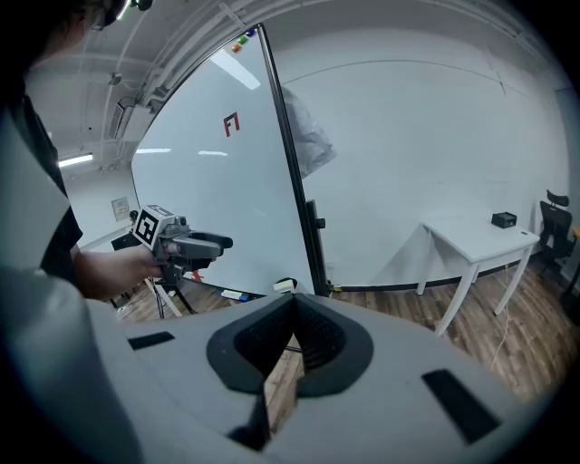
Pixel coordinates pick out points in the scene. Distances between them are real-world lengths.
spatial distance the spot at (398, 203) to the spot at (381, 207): 155 millimeters.
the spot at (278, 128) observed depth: 271 millimeters.
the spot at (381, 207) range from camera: 1035 millimeters.
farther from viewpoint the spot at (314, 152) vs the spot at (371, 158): The spot at (371, 158).
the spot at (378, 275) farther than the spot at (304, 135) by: 966 millimeters.
